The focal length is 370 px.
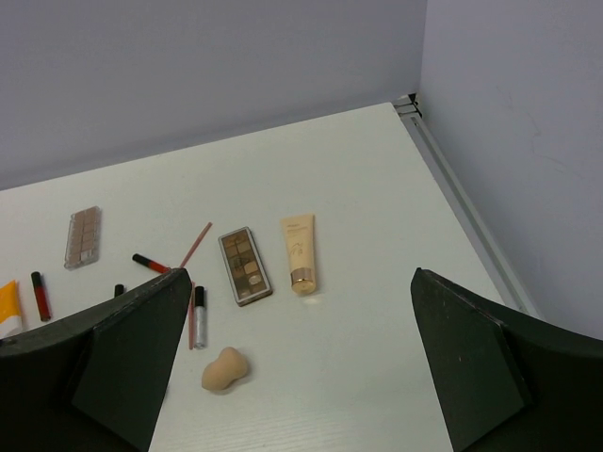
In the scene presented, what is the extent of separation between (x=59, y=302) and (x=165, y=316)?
55.6 centimetres

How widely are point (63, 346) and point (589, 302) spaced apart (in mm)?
497

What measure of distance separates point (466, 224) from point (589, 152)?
0.672 feet

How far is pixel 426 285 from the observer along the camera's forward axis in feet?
0.429

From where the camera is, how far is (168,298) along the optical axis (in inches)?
4.95

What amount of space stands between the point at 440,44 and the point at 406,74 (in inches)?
4.62

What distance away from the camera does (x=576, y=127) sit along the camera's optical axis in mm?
374

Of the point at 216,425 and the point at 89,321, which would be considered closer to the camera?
the point at 89,321

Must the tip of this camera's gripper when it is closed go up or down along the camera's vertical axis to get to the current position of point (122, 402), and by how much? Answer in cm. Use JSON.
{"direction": "down", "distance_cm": 2.5}

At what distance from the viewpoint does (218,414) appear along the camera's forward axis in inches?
16.72

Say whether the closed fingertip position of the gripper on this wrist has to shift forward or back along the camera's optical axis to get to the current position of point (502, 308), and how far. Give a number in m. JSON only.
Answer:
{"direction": "back", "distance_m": 0.051}

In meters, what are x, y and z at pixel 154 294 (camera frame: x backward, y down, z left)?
(-0.114, 0.022, 0.045)

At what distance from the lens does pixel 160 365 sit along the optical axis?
0.119 meters

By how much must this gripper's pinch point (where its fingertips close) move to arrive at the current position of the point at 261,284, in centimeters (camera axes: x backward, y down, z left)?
(-37.1, 6.3, 5.1)

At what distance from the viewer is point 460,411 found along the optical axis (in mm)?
103

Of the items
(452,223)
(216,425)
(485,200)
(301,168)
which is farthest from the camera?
(301,168)

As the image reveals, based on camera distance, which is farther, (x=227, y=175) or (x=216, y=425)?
(x=227, y=175)

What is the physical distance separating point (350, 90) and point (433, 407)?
59.8cm

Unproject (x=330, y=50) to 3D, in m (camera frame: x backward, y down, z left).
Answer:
(-0.688, -0.325, -0.060)

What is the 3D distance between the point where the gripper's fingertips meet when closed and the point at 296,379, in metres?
0.329

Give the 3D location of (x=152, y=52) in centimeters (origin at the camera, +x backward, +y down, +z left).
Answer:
(-64.4, -30.2, 25.5)

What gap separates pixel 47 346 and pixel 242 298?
448mm

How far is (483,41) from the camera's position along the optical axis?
50.5 centimetres

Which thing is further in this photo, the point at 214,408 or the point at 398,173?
the point at 398,173

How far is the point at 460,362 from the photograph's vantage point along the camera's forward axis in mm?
102

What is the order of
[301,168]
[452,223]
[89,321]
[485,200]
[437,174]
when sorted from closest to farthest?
[89,321] < [452,223] < [485,200] < [437,174] < [301,168]

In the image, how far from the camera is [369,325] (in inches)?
18.24
